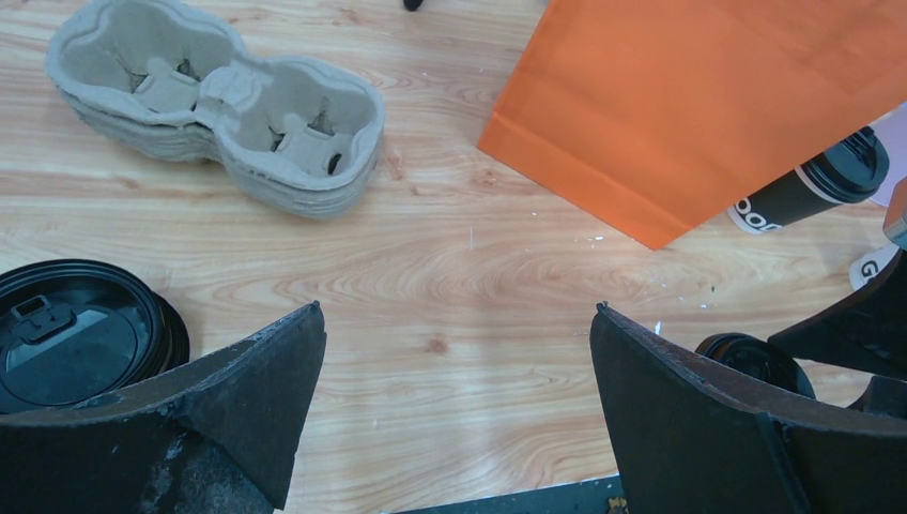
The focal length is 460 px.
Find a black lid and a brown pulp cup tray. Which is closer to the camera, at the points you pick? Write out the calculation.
Black lid: at (92, 332), depth ≈ 25.7 cm
Brown pulp cup tray: at (158, 77), depth ≈ 35.1 cm
Compare the depths: 25.7 < 35.1
Answer: black lid
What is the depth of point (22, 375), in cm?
23.6
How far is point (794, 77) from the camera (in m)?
0.28
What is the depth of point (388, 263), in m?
0.39
